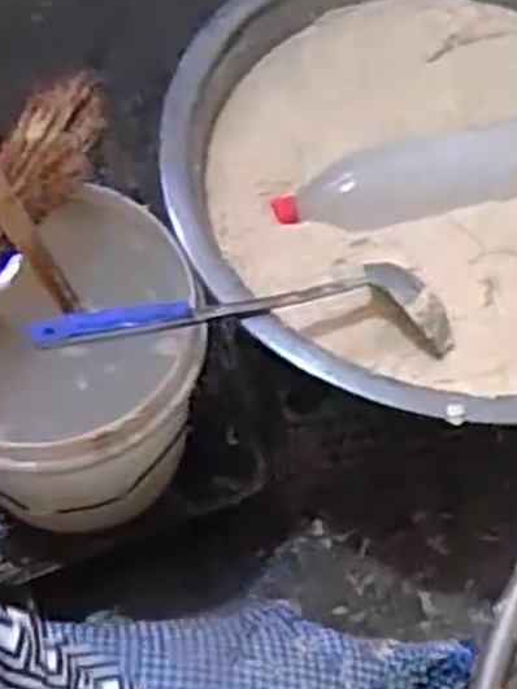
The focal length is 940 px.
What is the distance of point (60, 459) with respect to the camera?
2.418 feet

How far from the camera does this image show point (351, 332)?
0.827 meters

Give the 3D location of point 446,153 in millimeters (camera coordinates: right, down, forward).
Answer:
(173, -172, 913)

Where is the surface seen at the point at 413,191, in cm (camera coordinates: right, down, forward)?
(14.2, -13.7, 90.2)

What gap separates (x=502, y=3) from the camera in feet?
3.418

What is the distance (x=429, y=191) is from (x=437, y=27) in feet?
0.689

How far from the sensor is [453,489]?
1092mm

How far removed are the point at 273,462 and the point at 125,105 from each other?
0.658 meters

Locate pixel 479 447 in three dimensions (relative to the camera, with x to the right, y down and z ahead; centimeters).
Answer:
(25.4, 12.0, 108.3)

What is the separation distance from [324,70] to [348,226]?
0.165m

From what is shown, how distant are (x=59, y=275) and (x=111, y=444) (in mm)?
170

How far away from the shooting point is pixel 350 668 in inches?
21.21

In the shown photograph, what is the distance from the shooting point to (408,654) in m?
0.568

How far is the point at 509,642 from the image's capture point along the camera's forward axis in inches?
20.28

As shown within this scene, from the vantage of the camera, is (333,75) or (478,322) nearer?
(478,322)

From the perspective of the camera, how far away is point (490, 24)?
102.9 centimetres

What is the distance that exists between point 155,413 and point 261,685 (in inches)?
11.23

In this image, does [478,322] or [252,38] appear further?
[252,38]

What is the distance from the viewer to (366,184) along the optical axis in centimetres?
91.0

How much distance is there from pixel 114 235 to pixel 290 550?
44.6cm
